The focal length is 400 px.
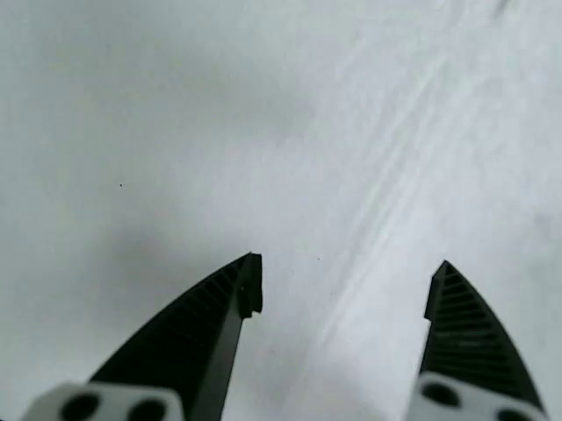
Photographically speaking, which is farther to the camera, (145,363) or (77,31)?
(77,31)

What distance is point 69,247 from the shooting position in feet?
0.712

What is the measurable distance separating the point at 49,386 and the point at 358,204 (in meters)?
0.207

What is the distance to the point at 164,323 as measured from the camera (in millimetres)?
99

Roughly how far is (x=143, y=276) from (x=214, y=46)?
0.125 meters

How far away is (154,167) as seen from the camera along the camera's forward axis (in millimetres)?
205

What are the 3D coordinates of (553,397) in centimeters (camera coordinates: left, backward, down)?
(-13.8, -20.0, 9.5)

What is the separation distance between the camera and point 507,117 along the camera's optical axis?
184mm

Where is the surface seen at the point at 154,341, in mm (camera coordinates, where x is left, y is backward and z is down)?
(29, -92, 30)

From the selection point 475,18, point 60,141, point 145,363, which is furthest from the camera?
point 60,141

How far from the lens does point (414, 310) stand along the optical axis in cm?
20.1

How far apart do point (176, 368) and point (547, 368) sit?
0.198 metres

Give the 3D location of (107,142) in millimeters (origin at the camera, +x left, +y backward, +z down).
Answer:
(90, -206, -35)

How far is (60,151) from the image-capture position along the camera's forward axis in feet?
0.686

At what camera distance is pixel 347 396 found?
0.694 ft

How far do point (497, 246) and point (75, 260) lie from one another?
0.219 m

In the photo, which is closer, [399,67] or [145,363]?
[145,363]

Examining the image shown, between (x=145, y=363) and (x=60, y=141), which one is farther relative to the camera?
(x=60, y=141)

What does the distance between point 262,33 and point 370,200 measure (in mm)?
96

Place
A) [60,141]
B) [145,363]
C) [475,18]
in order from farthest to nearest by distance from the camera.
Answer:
[60,141], [475,18], [145,363]

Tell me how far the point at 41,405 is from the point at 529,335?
0.690 ft

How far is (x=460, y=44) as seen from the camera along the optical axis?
0.182 metres

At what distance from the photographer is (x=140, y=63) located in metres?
0.198
